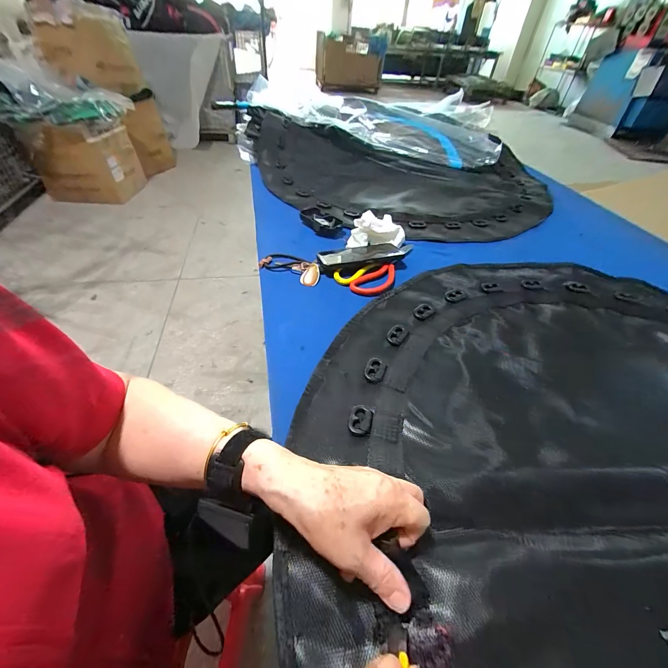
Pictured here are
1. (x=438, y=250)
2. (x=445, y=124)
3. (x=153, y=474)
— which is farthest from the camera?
(x=445, y=124)

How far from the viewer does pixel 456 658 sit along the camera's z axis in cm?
23.5

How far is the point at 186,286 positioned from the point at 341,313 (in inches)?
55.75

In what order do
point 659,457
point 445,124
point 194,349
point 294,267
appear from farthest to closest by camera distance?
point 194,349 > point 445,124 > point 294,267 > point 659,457

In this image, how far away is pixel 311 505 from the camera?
0.785 feet

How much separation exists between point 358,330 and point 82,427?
0.35 metres

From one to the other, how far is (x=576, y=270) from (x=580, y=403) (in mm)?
353

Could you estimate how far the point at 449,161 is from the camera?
1028mm

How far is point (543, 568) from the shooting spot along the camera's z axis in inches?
10.86

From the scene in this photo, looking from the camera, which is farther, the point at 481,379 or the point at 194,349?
the point at 194,349

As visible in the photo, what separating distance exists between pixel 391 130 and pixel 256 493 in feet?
4.51

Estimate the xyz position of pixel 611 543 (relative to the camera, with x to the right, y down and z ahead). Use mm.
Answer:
(265, 200, 297)

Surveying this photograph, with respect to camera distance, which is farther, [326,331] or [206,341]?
[206,341]

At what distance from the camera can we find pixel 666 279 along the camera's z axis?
71.1 centimetres

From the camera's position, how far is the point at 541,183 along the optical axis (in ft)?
3.35

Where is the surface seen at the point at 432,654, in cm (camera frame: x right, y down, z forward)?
(7.5, 24.4, 23.7)

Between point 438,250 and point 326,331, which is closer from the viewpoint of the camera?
point 326,331

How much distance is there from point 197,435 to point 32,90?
2460 mm

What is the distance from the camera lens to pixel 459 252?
0.69 meters

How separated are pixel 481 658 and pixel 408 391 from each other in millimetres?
242

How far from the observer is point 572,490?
0.33m

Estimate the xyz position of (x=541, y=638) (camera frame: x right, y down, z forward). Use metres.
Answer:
(0.164, 0.240, 0.245)

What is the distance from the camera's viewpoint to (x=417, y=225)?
0.76 m
